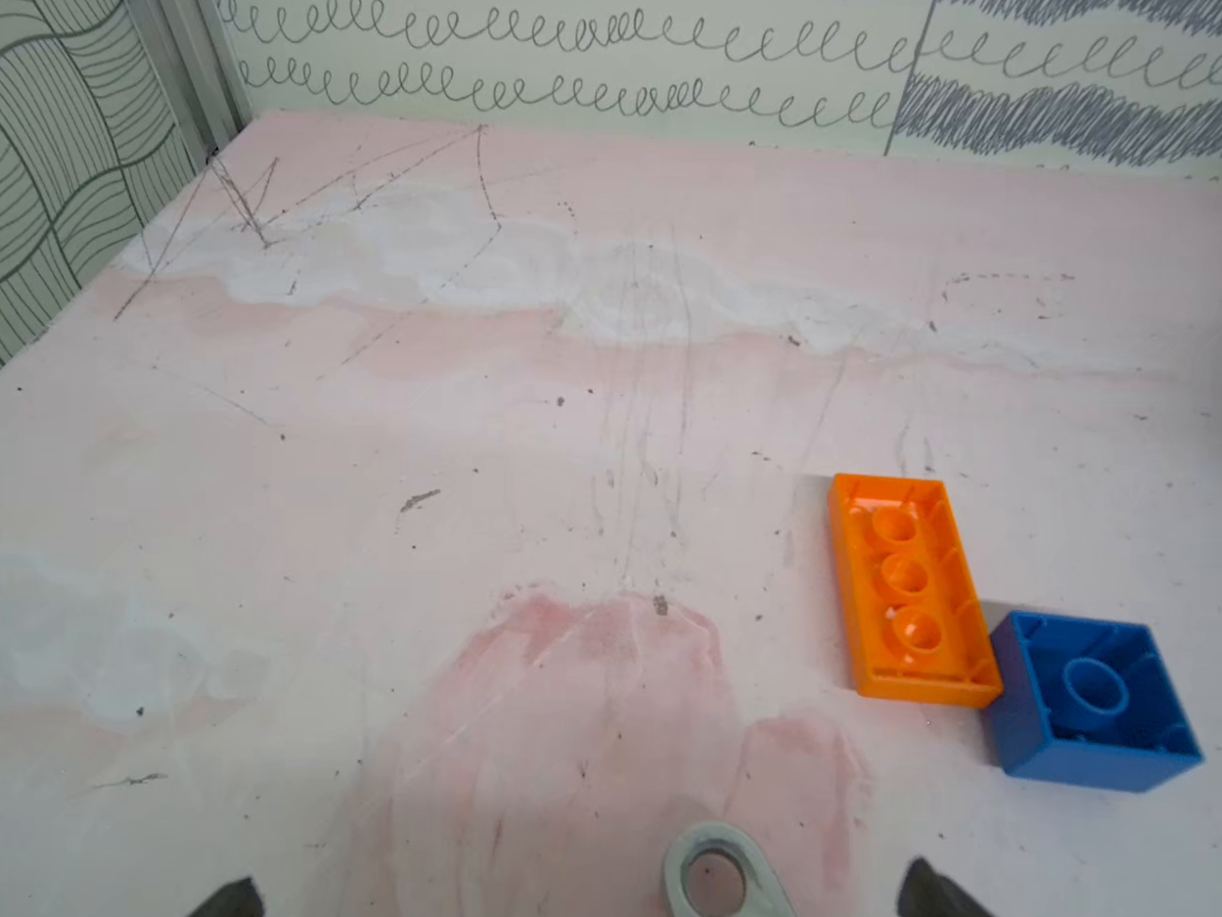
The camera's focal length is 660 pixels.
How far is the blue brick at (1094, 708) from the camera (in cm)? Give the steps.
Actual span ≈ 3.6 cm
Opposite edges: (1086, 785), (1105, 621)
Span in pixels = √((1105 − 1086)² + (785 − 621)²) = 165 px
Distance from the camera = focal length × actual span / span in pixels = 660 × 3.6 / 165 = 14.4 cm
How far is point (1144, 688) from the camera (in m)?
0.149
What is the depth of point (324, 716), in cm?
16.5
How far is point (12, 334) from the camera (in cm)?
30.2
